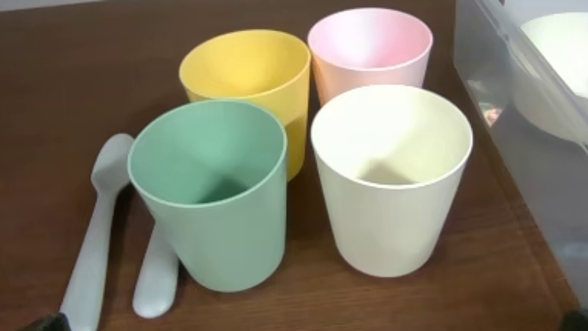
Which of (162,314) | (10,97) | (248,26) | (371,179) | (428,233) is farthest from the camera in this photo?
(248,26)

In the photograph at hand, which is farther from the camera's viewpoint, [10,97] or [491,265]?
[10,97]

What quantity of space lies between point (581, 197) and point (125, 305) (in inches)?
9.51

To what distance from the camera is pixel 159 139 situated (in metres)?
0.256

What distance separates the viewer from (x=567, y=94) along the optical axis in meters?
0.227

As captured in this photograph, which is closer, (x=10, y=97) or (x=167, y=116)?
(x=167, y=116)

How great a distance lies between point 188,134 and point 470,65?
0.221 metres

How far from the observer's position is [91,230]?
0.313 m

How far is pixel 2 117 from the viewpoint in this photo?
0.429 metres

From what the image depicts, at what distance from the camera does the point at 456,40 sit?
1.302 ft

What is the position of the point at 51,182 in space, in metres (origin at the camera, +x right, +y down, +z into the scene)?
(-0.171, 0.012, 0.362)

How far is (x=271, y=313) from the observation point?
0.265 meters

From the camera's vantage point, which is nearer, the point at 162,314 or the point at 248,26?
the point at 162,314

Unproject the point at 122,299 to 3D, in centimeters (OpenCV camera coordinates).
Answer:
(-9.4, 7.4, 28.2)

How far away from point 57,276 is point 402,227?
0.204 meters

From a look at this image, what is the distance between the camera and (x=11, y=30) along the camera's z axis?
0.556 m

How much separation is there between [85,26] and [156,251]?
34.8 centimetres

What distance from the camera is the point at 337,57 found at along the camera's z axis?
332mm

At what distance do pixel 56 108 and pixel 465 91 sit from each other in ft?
1.116

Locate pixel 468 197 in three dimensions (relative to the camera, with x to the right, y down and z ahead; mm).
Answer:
(111, 20, 311)

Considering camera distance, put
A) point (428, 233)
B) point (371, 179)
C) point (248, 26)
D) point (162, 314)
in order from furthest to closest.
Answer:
point (248, 26), point (371, 179), point (162, 314), point (428, 233)

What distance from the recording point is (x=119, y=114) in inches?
16.39

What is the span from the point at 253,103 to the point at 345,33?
10.1 cm
